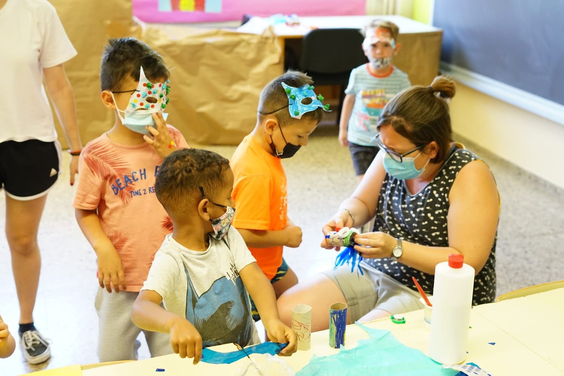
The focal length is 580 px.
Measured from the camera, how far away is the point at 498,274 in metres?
2.92

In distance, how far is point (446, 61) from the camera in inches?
191

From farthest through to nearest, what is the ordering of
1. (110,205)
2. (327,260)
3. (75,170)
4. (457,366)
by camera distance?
(327,260)
(75,170)
(110,205)
(457,366)

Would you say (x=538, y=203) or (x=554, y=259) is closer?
(x=554, y=259)

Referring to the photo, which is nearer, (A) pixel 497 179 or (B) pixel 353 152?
(B) pixel 353 152

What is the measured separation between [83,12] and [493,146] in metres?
3.11

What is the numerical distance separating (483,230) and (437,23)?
3639mm

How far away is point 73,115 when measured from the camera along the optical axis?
2191 mm

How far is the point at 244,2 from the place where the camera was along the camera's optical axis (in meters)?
5.00

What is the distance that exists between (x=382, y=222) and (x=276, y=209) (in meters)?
0.41

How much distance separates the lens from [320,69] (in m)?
4.40

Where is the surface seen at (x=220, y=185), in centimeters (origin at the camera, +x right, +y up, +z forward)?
(-15, 1, 139)

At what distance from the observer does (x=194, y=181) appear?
1.37 meters

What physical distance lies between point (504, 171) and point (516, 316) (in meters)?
2.88

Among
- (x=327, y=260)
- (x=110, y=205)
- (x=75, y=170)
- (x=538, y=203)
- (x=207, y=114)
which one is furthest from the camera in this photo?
(x=207, y=114)

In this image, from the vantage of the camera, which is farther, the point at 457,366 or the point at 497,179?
the point at 497,179

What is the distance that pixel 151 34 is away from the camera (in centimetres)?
423

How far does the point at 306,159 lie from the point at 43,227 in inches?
76.1

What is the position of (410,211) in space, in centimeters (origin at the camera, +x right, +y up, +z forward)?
(41, -7, 188)

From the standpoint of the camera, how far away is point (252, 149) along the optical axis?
1.82m

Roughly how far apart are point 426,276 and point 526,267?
1.41m

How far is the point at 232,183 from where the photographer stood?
142cm

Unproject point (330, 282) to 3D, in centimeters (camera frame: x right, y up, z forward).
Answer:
(16, -31, 193)
